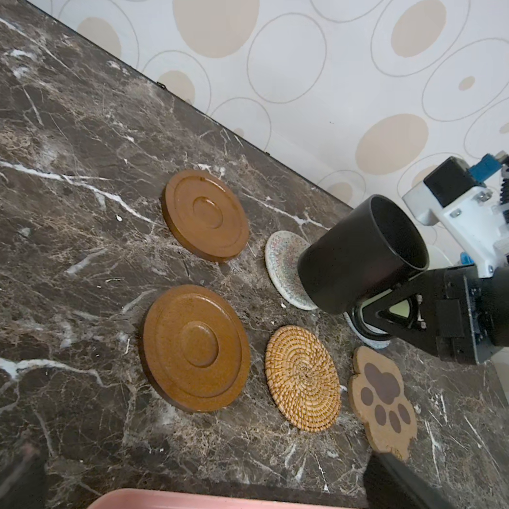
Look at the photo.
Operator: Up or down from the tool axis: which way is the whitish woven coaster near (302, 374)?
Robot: Down.
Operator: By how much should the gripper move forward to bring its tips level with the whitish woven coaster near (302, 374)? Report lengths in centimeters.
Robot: 21 centimeters.
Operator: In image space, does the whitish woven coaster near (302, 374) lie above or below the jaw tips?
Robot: Above.
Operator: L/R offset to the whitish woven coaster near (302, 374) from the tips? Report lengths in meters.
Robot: Right by 0.11 meters.
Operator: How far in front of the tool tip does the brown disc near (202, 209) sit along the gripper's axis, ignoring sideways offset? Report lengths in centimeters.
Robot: 31 centimeters.
